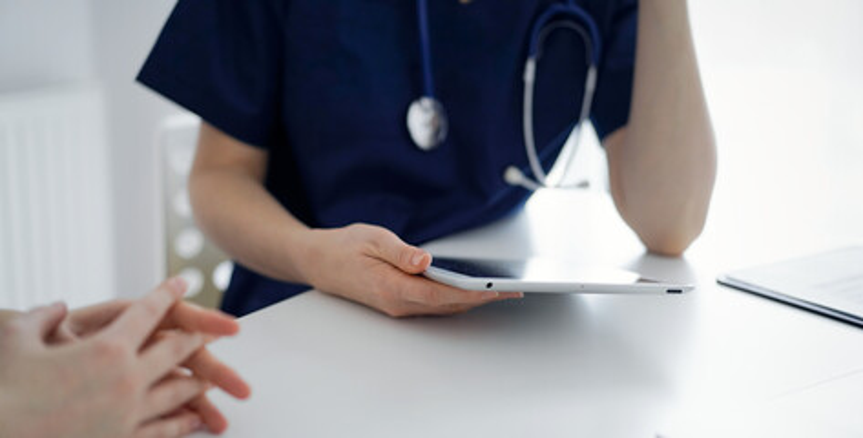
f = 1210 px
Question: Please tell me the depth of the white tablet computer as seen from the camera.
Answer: Roughly 89 centimeters.

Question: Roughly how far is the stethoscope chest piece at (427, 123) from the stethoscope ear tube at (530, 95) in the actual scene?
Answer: Roughly 12 centimeters.

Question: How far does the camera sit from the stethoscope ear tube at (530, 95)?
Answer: Roughly 124 centimeters.

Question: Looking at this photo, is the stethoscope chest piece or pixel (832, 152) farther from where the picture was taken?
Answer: Pixel (832, 152).

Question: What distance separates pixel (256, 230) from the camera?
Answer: Roughly 110 centimeters.

